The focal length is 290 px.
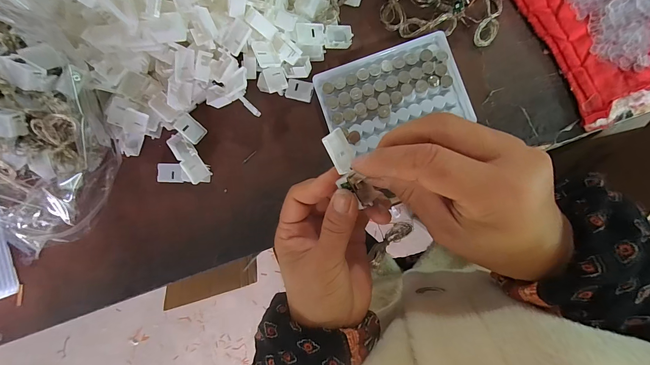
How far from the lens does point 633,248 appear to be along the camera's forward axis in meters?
0.155

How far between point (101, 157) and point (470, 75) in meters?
0.359

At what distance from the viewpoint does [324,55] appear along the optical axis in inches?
11.81

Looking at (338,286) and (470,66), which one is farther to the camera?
(470,66)

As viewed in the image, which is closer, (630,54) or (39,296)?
(630,54)

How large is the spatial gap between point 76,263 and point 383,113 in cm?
34.7

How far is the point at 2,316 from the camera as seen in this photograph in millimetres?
307

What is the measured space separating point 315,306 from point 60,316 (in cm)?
29.1

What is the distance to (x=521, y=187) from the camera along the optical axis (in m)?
0.135

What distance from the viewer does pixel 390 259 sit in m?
0.404

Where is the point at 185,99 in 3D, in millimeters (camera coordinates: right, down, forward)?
(-135, -80, 284)

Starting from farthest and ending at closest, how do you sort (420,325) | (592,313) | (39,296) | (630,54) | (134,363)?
(134,363), (39,296), (630,54), (420,325), (592,313)

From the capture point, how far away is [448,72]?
10.79 inches

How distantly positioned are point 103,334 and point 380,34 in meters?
1.293

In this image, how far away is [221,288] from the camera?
2.511 ft

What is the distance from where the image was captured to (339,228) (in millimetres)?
195

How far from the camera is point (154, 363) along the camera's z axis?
1032mm

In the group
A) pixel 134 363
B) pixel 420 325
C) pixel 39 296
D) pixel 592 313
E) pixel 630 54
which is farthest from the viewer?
pixel 134 363

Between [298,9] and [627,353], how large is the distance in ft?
1.085

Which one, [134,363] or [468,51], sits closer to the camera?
[468,51]

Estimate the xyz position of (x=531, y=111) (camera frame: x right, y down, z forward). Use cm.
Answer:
(19.9, -6.8, 28.1)

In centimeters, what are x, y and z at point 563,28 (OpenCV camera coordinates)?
(22.4, -14.5, 27.5)

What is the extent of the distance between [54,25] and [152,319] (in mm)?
1052
